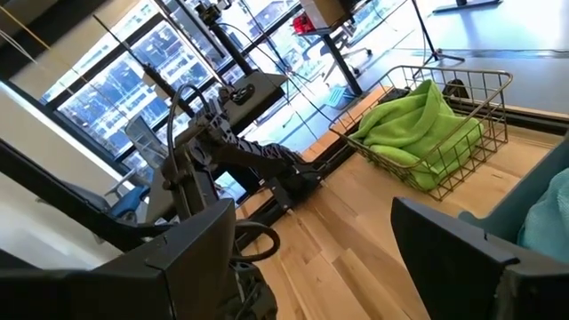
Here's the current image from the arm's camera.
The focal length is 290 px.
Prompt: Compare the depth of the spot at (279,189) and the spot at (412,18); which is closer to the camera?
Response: spot at (279,189)

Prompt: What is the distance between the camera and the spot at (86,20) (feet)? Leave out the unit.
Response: 9.8

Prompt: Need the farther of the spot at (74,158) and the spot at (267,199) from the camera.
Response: spot at (74,158)

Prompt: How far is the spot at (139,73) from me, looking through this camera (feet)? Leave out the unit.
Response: 10.8

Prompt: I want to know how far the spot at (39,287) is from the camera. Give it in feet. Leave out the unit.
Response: 0.1

